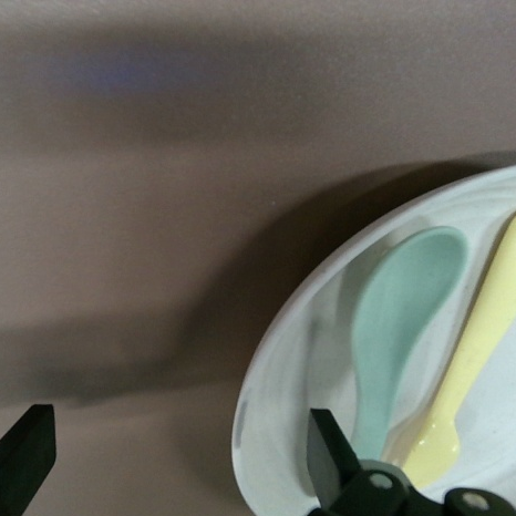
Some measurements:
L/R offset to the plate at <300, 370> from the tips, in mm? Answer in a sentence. To line the gripper up with the plate at <300, 370>, it needs to move 48 millimetres to the right.
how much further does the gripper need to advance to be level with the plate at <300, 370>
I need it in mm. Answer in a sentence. Ignoring sideways offset, the plate at <300, 370> is ahead of the fingertips along the approach axis by 13 millimetres.
